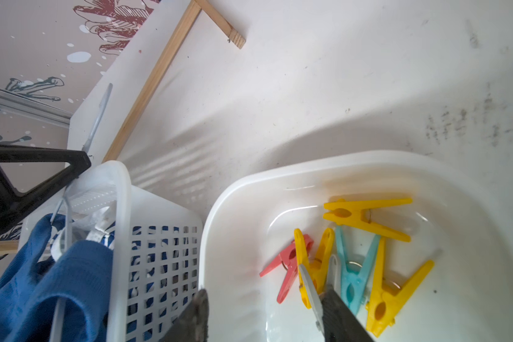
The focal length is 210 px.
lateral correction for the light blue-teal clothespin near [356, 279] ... right
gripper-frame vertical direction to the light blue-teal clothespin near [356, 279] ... down
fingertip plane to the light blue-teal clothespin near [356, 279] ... 3.5 cm
